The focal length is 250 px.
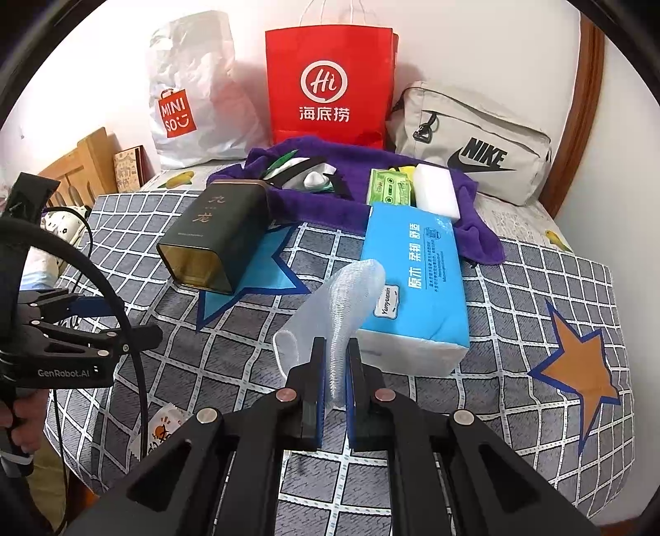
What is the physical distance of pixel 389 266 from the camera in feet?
0.617

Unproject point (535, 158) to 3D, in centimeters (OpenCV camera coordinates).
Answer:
(39.8, -24.3, 34.3)

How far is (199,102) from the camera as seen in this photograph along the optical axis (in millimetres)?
315

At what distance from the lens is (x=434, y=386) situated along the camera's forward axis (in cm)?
18.0

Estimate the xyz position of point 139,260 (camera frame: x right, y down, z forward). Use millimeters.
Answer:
(-256, -26, 259)

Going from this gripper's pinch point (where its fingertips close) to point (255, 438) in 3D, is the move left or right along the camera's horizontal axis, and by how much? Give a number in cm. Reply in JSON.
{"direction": "left", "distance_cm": 2.3}

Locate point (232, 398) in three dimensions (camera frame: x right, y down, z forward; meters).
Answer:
(-0.079, 0.091, 0.168)

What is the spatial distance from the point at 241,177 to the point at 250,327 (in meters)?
0.219

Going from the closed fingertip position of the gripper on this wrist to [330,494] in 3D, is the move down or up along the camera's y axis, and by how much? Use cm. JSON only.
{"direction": "down", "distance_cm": 11.0}

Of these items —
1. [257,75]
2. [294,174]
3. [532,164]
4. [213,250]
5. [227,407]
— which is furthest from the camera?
[257,75]

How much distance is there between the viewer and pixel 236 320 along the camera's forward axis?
215 mm

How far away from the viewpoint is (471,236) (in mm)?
260

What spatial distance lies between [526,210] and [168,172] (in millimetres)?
767

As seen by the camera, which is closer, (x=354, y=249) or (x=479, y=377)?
(x=479, y=377)

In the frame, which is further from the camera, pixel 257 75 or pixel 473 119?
pixel 257 75

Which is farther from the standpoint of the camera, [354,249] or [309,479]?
[354,249]

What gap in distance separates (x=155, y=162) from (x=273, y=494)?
37.35 inches

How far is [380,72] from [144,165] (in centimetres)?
80.6

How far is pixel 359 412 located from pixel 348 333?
0.183 ft

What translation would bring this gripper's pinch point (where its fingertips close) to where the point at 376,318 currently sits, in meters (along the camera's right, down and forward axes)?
(0.025, -0.012, 0.029)

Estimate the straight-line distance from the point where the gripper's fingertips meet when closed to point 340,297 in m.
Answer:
0.028

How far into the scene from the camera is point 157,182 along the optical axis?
0.403 m

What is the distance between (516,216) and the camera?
0.360 m

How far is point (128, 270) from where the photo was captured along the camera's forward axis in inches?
9.75

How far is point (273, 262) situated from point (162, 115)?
1.354 ft

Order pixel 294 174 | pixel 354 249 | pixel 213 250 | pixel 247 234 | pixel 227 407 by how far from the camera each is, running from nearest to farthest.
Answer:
1. pixel 227 407
2. pixel 213 250
3. pixel 247 234
4. pixel 354 249
5. pixel 294 174

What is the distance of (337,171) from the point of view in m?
0.384
